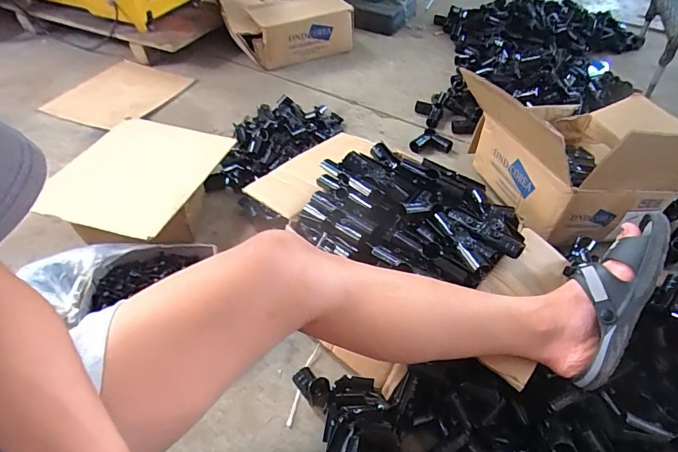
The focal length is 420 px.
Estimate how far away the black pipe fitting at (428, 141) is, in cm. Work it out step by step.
Endpoints: (409, 143), (452, 143)
Real span ≈ 11.1 cm
Apparent span = 452 − 409 = 43 px
Distance = focal length × real span ÷ apparent span = 420 × 11.1 ÷ 43 = 108.4 cm
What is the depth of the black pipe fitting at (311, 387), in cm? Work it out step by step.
Endpoints: (299, 370), (326, 405)
Real span ≈ 6.8 cm
Apparent span = √((326 − 299)² + (405 − 370)²) = 44 px
Distance = focal length × real span ÷ apparent span = 420 × 6.8 ÷ 44 = 64.9 cm
